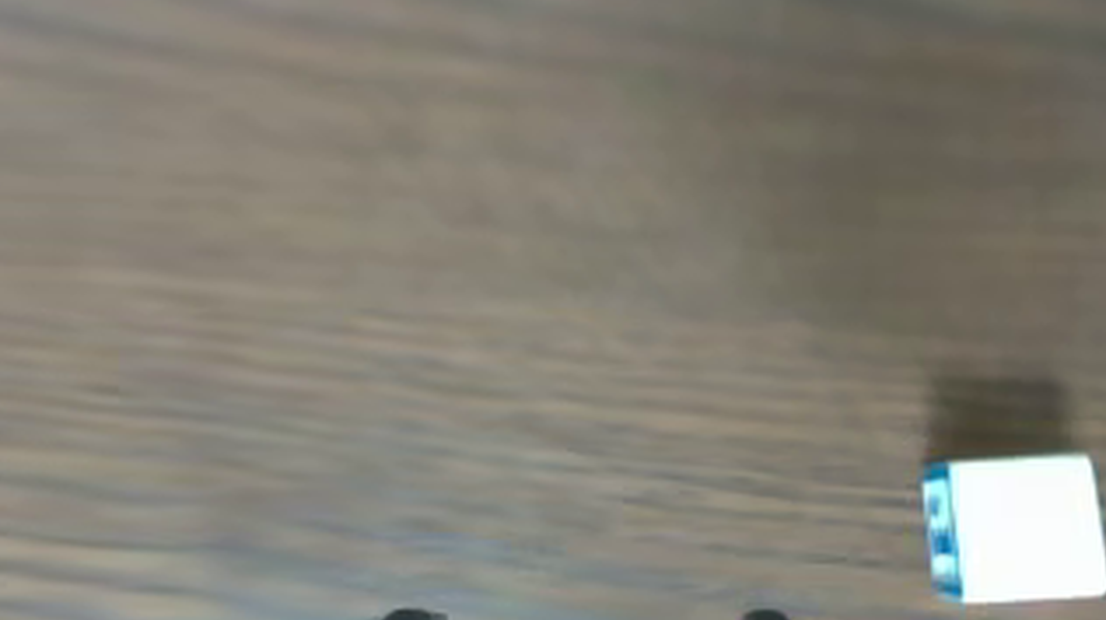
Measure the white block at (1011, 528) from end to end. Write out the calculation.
True span ≈ 3.6 cm
Edge pixels: (930, 533), (1101, 524)
Apparent span = √((1101 - 930)² + (533 - 524)²) = 171 px
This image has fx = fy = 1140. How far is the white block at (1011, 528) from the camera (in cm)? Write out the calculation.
Distance from the camera = focal length × true span / apparent span = 1140 × 3.6 / 171 = 24.0 cm
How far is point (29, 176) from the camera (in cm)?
31.2
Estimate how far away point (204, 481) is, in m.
0.29
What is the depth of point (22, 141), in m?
0.31
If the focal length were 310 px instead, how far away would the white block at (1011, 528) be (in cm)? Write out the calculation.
Distance from the camera = focal length × true span / apparent span = 310 × 3.6 / 171 = 6.5 cm
